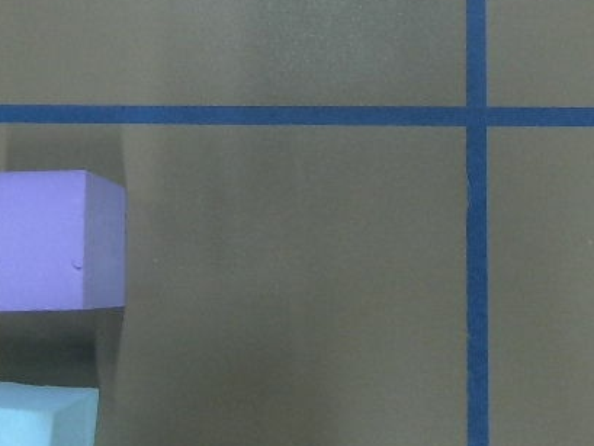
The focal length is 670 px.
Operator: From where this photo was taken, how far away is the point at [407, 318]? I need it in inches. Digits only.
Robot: 13.1
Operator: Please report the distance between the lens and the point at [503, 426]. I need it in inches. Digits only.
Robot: 12.9
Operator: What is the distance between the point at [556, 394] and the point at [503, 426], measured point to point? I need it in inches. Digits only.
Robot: 1.2
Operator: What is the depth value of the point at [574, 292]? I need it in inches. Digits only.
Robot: 13.0
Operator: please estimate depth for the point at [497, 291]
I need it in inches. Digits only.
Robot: 13.1
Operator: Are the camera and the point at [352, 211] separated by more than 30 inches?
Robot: No
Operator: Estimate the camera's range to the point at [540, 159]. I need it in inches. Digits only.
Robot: 13.3
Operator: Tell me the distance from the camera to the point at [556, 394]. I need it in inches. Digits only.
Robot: 12.9
